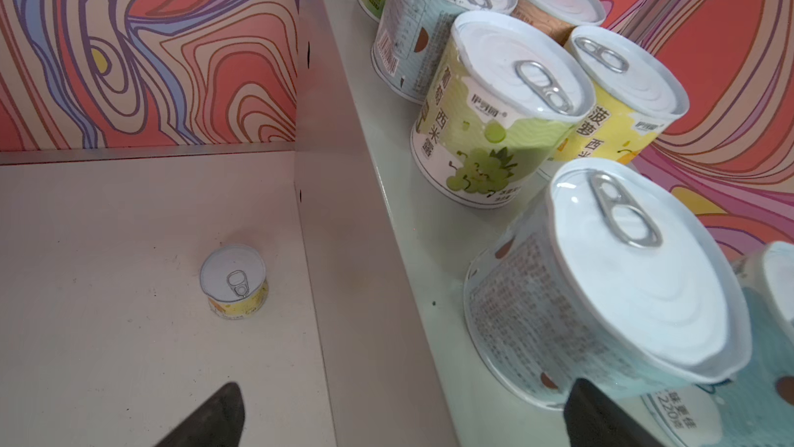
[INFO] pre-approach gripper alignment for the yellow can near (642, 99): Right 133 mm and up 60 mm
